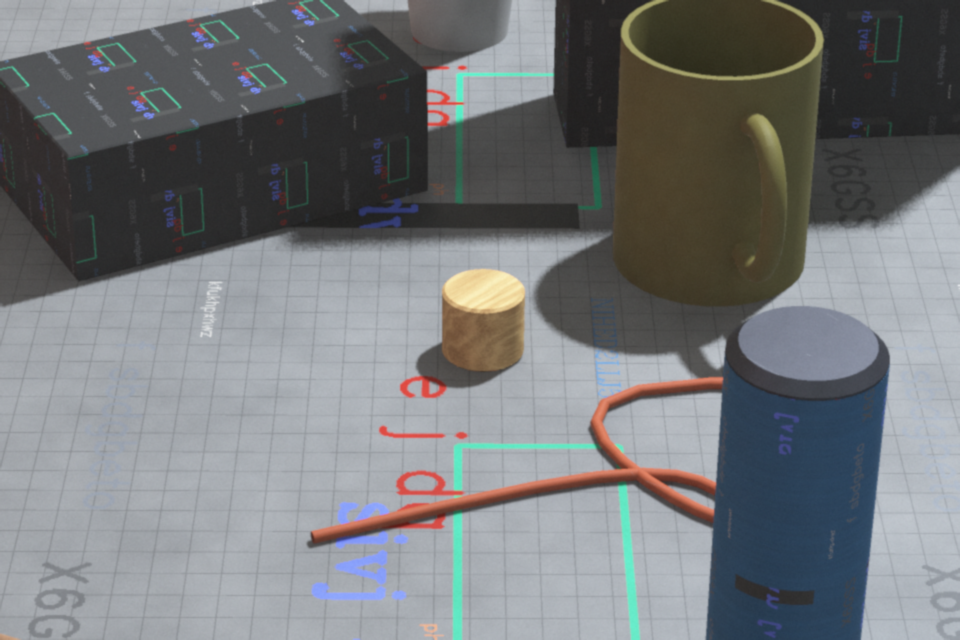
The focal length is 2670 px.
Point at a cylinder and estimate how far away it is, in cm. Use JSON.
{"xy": [483, 320], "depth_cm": 107.3}
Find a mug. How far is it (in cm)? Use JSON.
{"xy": [715, 148], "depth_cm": 109.2}
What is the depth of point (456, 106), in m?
1.29
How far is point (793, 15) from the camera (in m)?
1.13
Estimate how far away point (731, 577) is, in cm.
88.8
